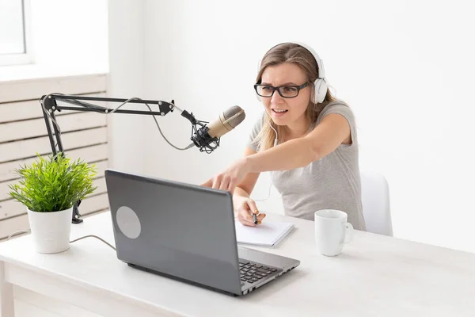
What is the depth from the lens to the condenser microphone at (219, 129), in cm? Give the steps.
Opposite edges: (239, 106), (198, 148)
Physical size across the view ≈ 14.8 cm
Size in pixels = √((239 - 198)² + (148 - 106)²) = 59 px
Focal length ≈ 670 px
Depth = focal length × physical size / size in pixels = 670 × 14.8 / 59 = 168.1 cm
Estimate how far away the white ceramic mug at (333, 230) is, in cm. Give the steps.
Opposite edges: (333, 209), (333, 256)
Physical size across the view ≈ 12.1 cm
Size in pixels = 256 - 209 = 47 px
Depth = focal length × physical size / size in pixels = 670 × 12.1 / 47 = 172.5 cm
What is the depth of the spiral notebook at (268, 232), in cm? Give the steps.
Opposite edges: (235, 228), (294, 228)
Physical size across the view ≈ 16.5 cm
Size in pixels = 294 - 235 = 59 px
Depth = focal length × physical size / size in pixels = 670 × 16.5 / 59 = 187.4 cm
